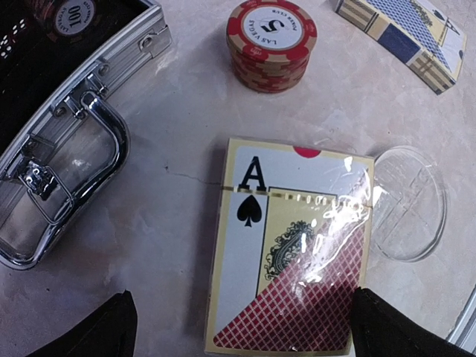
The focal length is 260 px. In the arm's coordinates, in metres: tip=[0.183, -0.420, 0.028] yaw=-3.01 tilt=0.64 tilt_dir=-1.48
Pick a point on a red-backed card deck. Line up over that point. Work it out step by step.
Red-backed card deck: at (291, 249)
Going straight down, the gripper lands at: (241, 308)
Gap right in the image: about 0.020 m
Gap up in the image: about 0.024 m
Image right, in the arm's axes = (cos(yaw), sin(yaw)) = (cos(-3.01), sin(-3.01)) = (-0.991, -0.131)
Image up, in the arm's axes = (-sin(yaw), cos(yaw)) = (0.131, -0.991)
Move = gap right * image right + gap up * image up = 0.020 * (-0.991, -0.131) + 0.024 * (0.131, -0.991) = (-0.017, -0.026) m
Goal = tip + move = (0.183, -0.420) + (-0.017, -0.026) = (0.166, -0.446) m
Distance to move = sqrt((-0.017)^2 + (-0.026)^2) = 0.031 m
Lined up before moving (within 0.02 m)? 0.031 >= 0.02, so no
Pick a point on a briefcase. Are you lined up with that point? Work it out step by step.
Briefcase: at (70, 51)
Going straight down, the gripper lands at: (241, 308)
Gap right in the image: about -0.076 m
Gap up in the image: about 0.108 m
Image right, in the arm's axes = (cos(yaw), sin(yaw)) = (cos(-3.01), sin(-3.01)) = (-0.991, -0.131)
Image up, in the arm's axes = (-sin(yaw), cos(yaw)) = (0.131, -0.991)
Move = gap right * image right + gap up * image up = -0.076 * (-0.991, -0.131) + 0.108 * (0.131, -0.991) = (0.089, -0.097) m
Goal = tip + move = (0.183, -0.420) + (0.089, -0.097) = (0.272, -0.517) m
Distance to move = sqrt(0.089^2 + (-0.097)^2) = 0.132 m
Lined up (within 0.02 m)? 0.132 >= 0.02, so no
